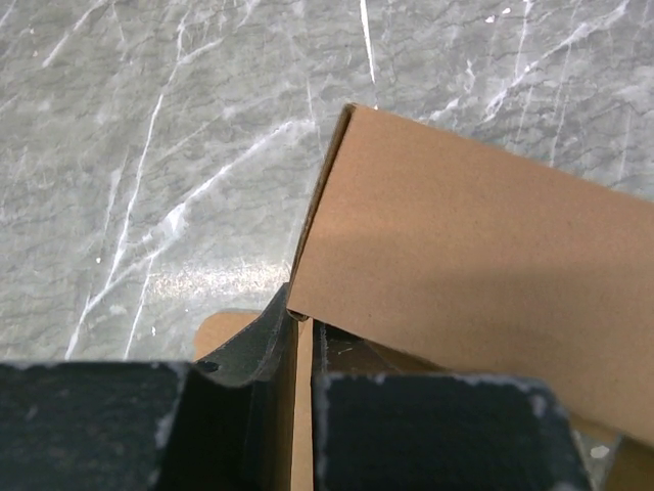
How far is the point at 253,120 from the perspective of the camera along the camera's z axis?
0.22 m

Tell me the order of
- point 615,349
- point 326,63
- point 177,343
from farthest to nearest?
point 326,63
point 177,343
point 615,349

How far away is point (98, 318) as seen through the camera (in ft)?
0.68

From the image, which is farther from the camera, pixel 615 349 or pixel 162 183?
pixel 162 183

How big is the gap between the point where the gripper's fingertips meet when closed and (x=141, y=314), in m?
0.11

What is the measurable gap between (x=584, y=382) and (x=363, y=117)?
89mm

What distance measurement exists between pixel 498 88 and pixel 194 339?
8.18 inches

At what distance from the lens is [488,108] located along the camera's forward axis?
213 millimetres

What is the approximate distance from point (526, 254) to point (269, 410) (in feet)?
0.26

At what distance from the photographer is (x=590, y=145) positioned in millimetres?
206

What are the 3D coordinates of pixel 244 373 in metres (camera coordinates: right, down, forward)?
(-0.014, 0.022, 0.071)

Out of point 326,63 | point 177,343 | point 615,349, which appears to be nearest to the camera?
point 615,349

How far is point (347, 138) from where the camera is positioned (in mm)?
106

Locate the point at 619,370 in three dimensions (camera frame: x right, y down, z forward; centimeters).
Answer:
(7.4, 3.1, 10.0)

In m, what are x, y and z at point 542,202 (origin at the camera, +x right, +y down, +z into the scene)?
(0.056, -0.012, 0.103)

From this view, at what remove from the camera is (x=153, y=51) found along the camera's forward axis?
0.765ft

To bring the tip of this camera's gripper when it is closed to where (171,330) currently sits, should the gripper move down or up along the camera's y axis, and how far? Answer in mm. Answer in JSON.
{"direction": "down", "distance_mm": 25}

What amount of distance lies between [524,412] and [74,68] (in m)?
0.29

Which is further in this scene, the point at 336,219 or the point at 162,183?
the point at 162,183

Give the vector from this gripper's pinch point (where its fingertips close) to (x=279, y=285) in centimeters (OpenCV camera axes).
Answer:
(-1.8, 0.2, 5.5)

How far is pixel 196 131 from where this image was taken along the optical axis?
222 millimetres

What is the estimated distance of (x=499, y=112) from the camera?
0.21m

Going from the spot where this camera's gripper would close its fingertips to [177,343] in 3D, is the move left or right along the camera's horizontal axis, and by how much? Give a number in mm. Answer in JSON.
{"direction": "left", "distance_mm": 70}

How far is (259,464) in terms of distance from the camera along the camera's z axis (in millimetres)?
61

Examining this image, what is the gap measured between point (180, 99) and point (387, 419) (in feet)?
0.77

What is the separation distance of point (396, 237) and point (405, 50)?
0.16 metres

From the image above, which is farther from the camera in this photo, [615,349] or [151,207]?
[151,207]
